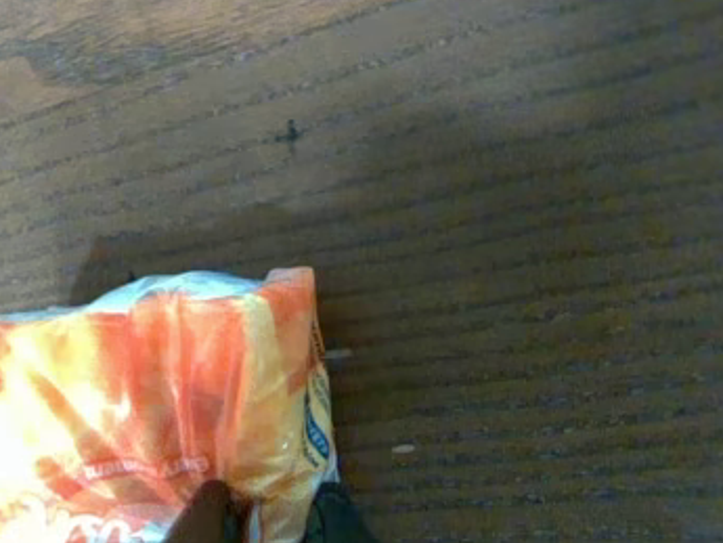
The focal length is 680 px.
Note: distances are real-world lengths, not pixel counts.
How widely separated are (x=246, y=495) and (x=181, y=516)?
0.01m

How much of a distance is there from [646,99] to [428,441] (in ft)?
0.19

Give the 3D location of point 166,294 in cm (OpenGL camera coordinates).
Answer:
(-2.8, -0.3, -9.6)

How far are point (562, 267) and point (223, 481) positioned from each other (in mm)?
55

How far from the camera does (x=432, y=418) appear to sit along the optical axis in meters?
0.10

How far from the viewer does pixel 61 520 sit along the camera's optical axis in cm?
10.0

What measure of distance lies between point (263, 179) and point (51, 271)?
4.5 cm

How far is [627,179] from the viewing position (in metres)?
0.10

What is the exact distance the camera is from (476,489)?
103 mm

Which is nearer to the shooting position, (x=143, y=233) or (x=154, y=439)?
(x=154, y=439)

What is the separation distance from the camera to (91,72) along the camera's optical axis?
11.7cm

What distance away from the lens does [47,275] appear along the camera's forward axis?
12.0 centimetres

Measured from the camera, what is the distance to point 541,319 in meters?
0.10

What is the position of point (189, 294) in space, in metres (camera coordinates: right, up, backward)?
(-0.025, -0.003, -0.094)

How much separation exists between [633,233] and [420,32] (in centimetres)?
4.2

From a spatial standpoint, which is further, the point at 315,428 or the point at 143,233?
the point at 143,233

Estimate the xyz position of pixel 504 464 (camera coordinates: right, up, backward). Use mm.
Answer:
(20, -28, -102)

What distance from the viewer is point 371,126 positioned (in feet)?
0.35

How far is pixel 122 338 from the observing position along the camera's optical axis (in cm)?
9.6
